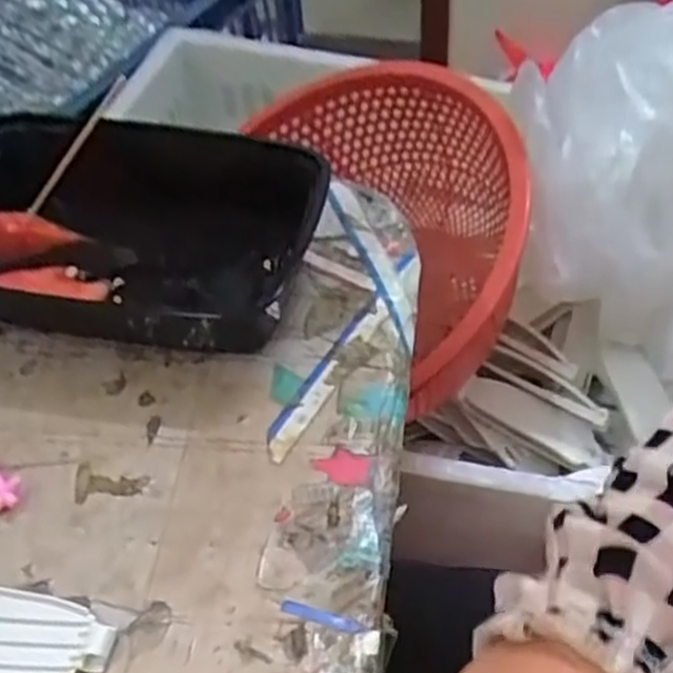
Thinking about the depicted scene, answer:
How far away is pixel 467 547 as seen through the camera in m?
0.80

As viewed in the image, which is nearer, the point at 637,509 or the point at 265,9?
the point at 637,509

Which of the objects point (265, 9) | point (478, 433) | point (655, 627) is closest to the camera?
point (655, 627)

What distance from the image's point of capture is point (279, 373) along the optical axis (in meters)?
0.45

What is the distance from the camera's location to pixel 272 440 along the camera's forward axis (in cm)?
42.0

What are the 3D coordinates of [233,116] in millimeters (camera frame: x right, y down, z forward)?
(-137, -311, 1281)

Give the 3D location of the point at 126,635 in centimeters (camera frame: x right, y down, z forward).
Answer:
(-9.2, 13.3, 35.4)

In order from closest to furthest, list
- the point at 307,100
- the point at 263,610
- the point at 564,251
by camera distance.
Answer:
the point at 263,610
the point at 564,251
the point at 307,100

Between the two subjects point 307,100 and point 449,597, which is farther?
point 307,100

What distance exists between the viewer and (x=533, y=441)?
0.77 metres

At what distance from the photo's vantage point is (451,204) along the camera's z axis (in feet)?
3.00

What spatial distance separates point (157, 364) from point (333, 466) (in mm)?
124

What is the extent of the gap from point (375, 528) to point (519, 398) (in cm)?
44.5

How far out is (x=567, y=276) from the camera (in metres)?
0.69

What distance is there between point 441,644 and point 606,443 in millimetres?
431

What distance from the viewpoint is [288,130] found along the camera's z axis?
93.2 cm

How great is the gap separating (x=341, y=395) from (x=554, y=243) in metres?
0.32

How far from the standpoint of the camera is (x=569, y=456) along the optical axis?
75.9cm

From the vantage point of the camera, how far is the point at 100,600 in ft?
1.21

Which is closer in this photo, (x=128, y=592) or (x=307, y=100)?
(x=128, y=592)

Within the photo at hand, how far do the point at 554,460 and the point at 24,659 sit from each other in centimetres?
54.9

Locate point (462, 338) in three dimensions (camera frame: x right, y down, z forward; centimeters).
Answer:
(10.2, 0.2, 63.4)

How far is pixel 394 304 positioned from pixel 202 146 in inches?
6.11
